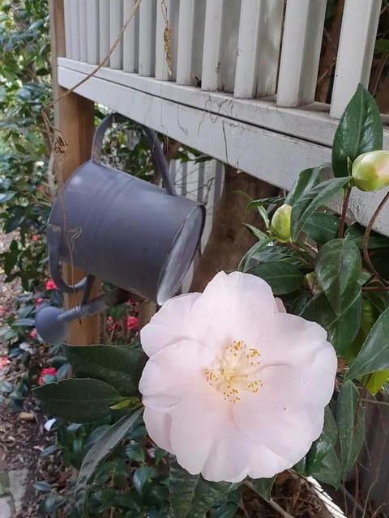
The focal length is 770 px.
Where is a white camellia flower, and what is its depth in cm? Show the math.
Pixel: (235, 380)
Edge pixels: (207, 285), (262, 476)
Size in the image = √((262 − 207)² + (476 − 285)²) = 199 px
Actual size ≈ 10.9 cm
Depth = focal length × actual size / size in the image = 770 × 10.9 / 199 = 42.2 cm
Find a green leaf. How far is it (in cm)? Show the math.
Pixel: (99, 458)
Edge pixels: (75, 503), (139, 409)
Size in the image = √((139 − 75)² + (503 − 409)²) = 114 px
Actual size ≈ 7.5 cm
Depth = focal length × actual size / size in the image = 770 × 7.5 / 114 = 50.7 cm
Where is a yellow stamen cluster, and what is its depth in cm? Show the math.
Pixel: (235, 371)
Edge pixels: (223, 396), (250, 348)
Size in the image = √((250 − 223)² + (396 − 348)²) = 55 px
Actual size ≈ 3.0 cm
Depth = focal length × actual size / size in the image = 770 × 3.0 / 55 = 42.0 cm
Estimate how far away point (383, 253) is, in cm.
47.9
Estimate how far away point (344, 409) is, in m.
0.488
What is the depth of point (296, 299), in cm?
49.0
